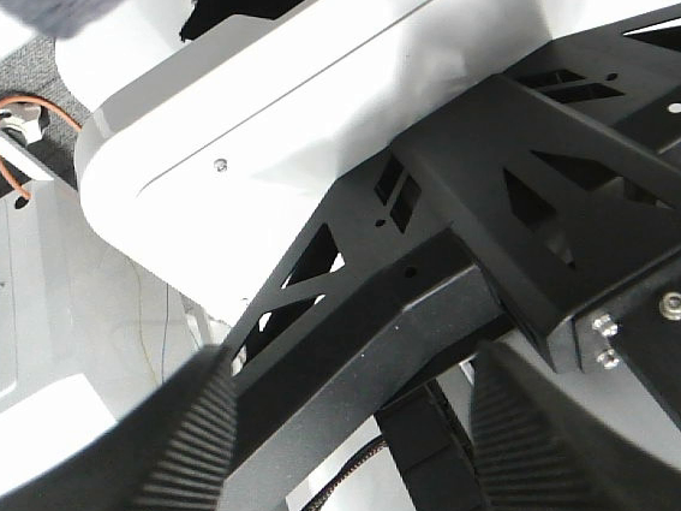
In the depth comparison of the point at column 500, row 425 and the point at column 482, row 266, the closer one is the point at column 500, row 425.
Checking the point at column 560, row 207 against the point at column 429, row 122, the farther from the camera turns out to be the point at column 429, row 122.
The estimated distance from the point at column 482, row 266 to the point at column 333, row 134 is 15.0 cm.
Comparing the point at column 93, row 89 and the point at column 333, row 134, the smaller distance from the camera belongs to the point at column 333, row 134.
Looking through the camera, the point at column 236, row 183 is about 39.3 cm away.
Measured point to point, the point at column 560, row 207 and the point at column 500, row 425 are 17.5 cm apart.
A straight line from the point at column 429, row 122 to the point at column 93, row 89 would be 32.5 cm long.
